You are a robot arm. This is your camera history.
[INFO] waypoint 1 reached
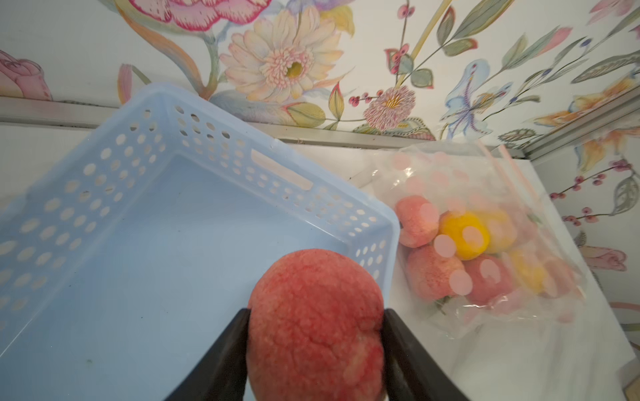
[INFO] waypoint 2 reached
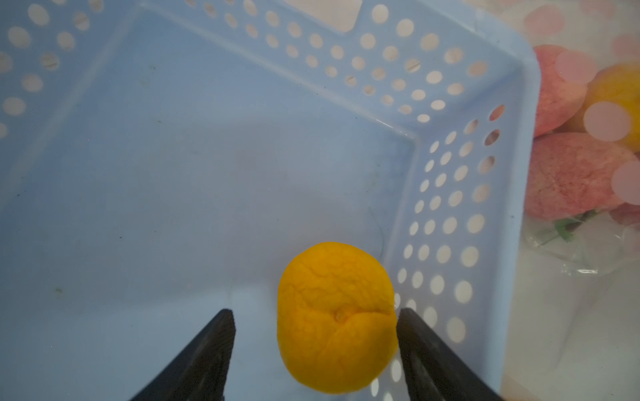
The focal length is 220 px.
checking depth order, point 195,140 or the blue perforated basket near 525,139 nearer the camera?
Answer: The blue perforated basket near 525,139.
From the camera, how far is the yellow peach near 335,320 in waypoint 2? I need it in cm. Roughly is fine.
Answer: About 10 cm.
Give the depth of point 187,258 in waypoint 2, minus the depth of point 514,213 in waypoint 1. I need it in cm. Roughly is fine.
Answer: -18 cm.
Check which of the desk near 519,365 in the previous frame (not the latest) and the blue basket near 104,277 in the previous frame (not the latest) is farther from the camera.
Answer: The desk.
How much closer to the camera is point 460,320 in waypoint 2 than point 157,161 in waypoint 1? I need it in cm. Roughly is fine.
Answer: 13 cm.
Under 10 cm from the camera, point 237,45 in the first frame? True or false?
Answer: False.
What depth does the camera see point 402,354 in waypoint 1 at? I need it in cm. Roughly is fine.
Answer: About 7 cm.
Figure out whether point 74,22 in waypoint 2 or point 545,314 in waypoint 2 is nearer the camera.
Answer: Point 74,22 in waypoint 2.
